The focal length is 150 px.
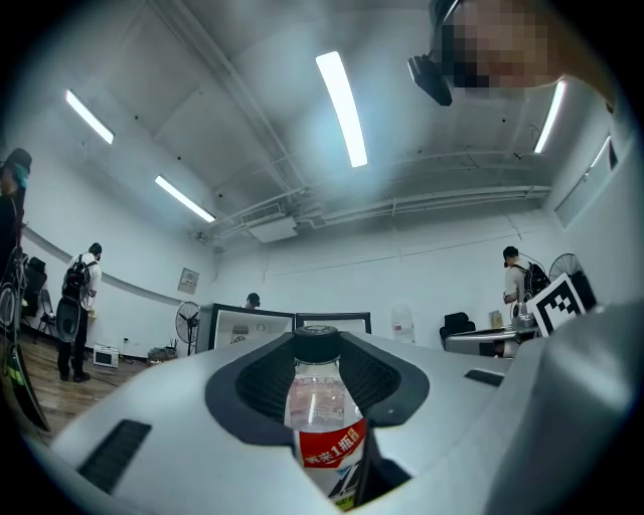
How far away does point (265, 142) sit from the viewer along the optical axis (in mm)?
1868

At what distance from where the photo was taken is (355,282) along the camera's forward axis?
2459mm

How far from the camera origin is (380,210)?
7.509 feet

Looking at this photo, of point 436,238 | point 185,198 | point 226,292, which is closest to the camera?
point 185,198

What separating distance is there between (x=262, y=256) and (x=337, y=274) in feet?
6.138

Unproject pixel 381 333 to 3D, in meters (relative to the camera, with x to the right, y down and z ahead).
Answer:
(0.884, 1.108, 1.976)

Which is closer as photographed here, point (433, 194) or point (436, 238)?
point (433, 194)

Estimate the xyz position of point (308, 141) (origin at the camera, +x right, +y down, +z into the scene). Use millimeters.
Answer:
(-185, -1731, 1935)

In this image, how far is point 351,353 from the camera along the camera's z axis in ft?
0.272

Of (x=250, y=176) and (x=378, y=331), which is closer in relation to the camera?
(x=378, y=331)

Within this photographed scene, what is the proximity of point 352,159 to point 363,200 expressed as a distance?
40.73 inches

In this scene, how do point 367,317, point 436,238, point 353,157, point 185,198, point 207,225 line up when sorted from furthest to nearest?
point 207,225
point 436,238
point 185,198
point 353,157
point 367,317

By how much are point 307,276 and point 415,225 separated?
7.178 feet

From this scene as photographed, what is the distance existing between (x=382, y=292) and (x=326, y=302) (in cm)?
93.5

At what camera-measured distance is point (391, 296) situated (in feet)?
7.022

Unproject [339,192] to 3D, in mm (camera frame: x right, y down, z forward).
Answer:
(334, -1151, 2562)

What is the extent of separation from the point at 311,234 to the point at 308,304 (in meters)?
1.432

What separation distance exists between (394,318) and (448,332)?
0.781m

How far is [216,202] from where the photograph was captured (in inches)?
108.89

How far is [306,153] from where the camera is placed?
83.16 inches

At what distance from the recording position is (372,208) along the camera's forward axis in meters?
2.275

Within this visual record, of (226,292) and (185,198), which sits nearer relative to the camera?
(185,198)

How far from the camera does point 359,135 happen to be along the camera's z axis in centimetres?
129.2
